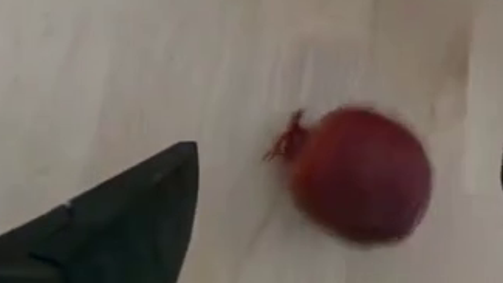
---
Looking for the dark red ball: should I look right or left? right
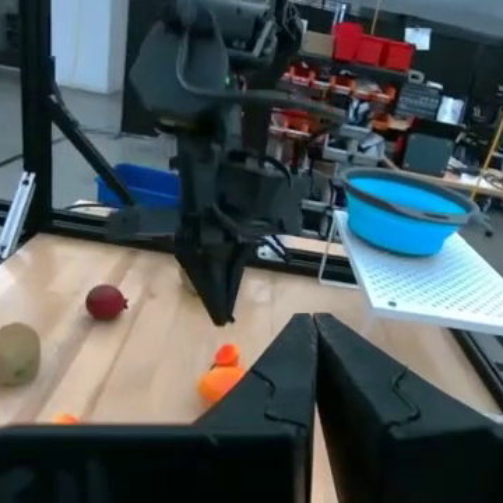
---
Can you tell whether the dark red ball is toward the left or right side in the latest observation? left
